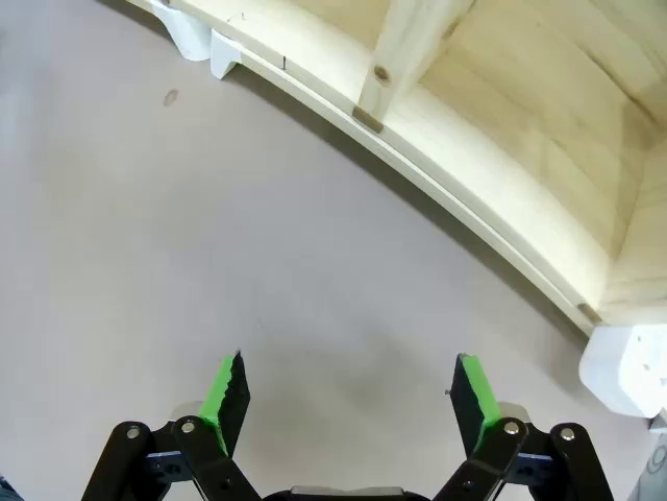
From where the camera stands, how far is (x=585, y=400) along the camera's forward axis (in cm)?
26.4

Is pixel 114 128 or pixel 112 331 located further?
pixel 114 128

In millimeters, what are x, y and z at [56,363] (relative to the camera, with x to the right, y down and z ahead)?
(-209, 78, 221)

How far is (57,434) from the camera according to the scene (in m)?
0.211

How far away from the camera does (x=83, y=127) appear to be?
251 millimetres

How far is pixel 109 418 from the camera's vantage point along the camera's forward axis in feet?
0.725

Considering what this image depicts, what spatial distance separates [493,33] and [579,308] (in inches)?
8.04

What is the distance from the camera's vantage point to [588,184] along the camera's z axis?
0.215 metres

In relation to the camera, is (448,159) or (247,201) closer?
(448,159)

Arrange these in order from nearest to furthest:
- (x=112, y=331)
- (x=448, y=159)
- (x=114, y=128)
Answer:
(x=448, y=159) < (x=112, y=331) < (x=114, y=128)

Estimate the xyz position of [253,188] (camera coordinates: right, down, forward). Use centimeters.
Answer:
(-5.7, -5.0, 26.0)

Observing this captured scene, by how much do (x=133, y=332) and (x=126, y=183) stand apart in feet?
0.361

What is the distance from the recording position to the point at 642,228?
0.198 metres

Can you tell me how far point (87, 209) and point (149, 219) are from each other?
2.24 inches

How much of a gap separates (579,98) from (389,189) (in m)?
0.170

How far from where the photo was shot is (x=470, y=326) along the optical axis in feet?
0.860

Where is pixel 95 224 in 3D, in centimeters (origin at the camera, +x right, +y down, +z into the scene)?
(-17.9, -2.6, 24.2)

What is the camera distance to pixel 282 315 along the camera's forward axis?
248mm

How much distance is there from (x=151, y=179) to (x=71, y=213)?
0.073 meters

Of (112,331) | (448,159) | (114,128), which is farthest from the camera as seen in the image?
(114,128)

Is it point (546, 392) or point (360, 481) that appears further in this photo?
point (546, 392)

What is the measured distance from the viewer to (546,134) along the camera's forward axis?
8.52 inches

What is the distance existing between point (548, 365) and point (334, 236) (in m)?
0.203
